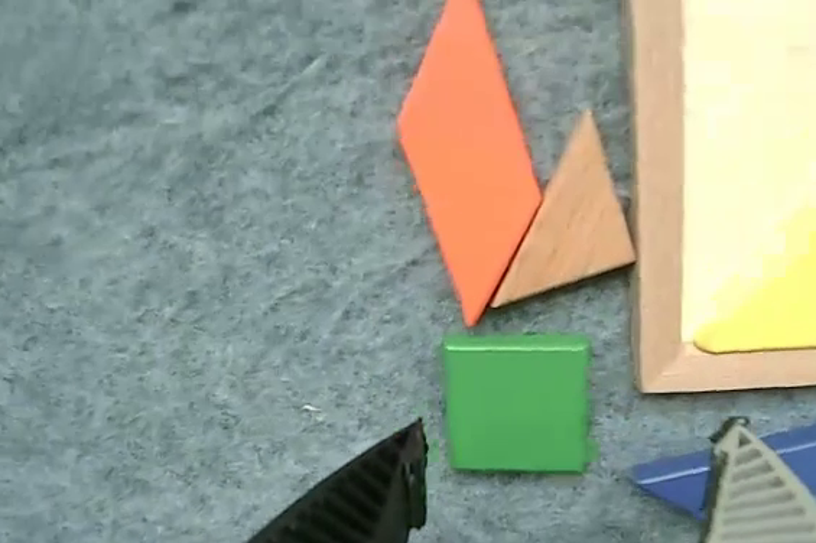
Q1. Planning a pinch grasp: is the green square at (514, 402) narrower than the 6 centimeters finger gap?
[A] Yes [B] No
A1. A

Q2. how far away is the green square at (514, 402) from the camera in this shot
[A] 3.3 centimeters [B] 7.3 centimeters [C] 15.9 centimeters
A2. C

